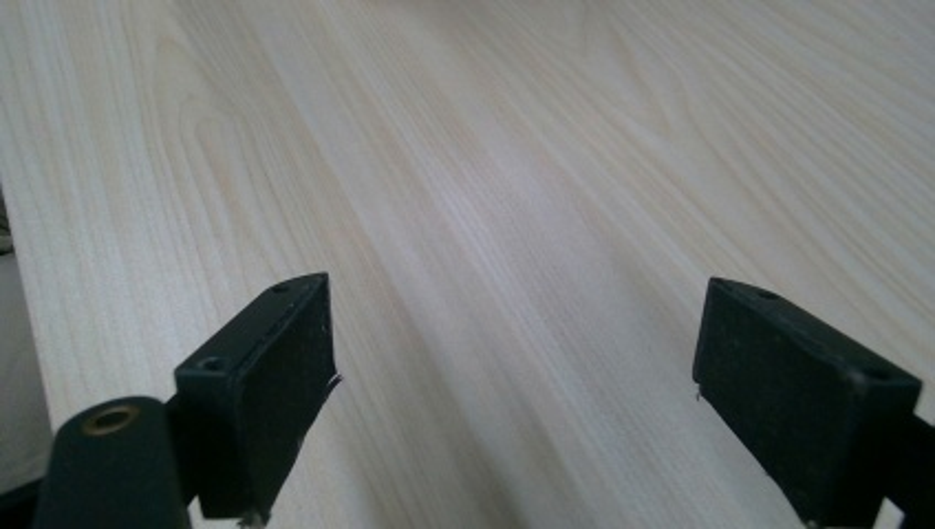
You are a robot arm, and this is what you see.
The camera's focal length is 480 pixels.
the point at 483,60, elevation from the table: 0 mm.
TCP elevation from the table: 50 mm.
